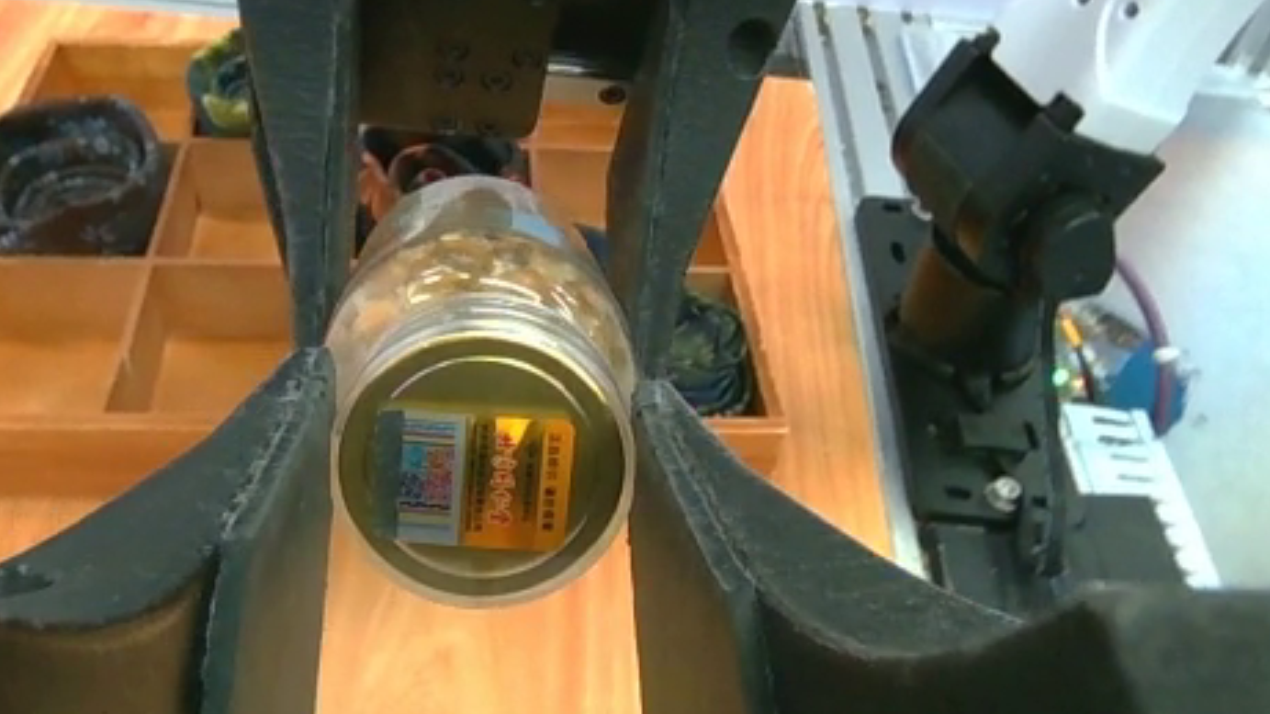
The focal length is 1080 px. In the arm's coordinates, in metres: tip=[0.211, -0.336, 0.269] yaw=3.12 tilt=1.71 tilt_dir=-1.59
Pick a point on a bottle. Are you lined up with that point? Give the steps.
Bottle: at (480, 337)
Spot straight below the gripper: (488, 391)
Offset right in the picture ≈ -0.001 m
Offset up in the picture ≈ -0.006 m (as if seen from straight overhead; perspective puts the point's pixel above the landing spot)
Picture right, in the arm's axes = (cos(yaw), sin(yaw)) = (cos(3.12), sin(3.12)) = (-1.000, 0.022)
Picture up, in the arm's axes = (-sin(yaw), cos(yaw)) = (-0.022, -1.000)
Move = offset right · picture right + offset up · picture up = -0.001 · (-1.000, 0.022) + (-0.006) · (-0.022, -1.000) = (0.001, 0.006) m
Target = tip + move = (0.211, -0.336) + (0.001, 0.006) = (0.212, -0.330) m
Length of the move = √(0.001² + 0.006²) = 0.006 m
Lined up (within 0.02 m)? 0.006 < 0.02, so yes
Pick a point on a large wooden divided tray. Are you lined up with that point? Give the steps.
Large wooden divided tray: at (45, 373)
Spot straight below the gripper: (488, 391)
Offset right in the picture ≈ -0.194 m
Offset up in the picture ≈ 0.210 m
Picture right, in the arm's axes = (cos(yaw), sin(yaw)) = (cos(3.12), sin(3.12)) = (-1.000, 0.022)
Picture up, in the arm's axes = (-sin(yaw), cos(yaw)) = (-0.022, -1.000)
Move = offset right · picture right + offset up · picture up = -0.194 · (-1.000, 0.022) + 0.210 · (-0.022, -1.000) = (0.189, -0.214) m
Target = tip + move = (0.211, -0.336) + (0.189, -0.214) = (0.400, -0.550) m
Length of the move = √(0.189² + (-0.214)²) = 0.286 m
Lined up (within 0.02 m)? 0.286 ≥ 0.02, so no
